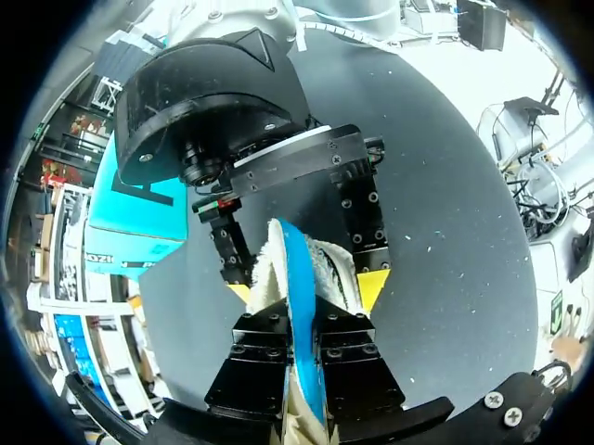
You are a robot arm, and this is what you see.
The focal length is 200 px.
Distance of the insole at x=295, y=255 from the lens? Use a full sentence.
From where the picture was taken, the insole at x=295, y=255 is about 9.8 centimeters away.
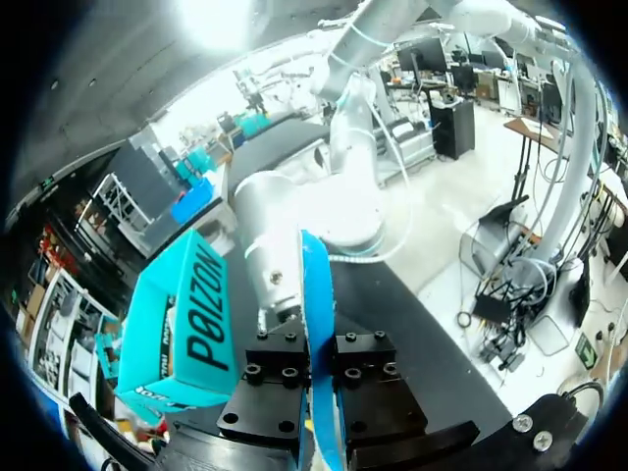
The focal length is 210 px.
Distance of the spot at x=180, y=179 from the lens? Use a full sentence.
From where the picture was taken, the spot at x=180, y=179 is about 141.2 centimeters away.
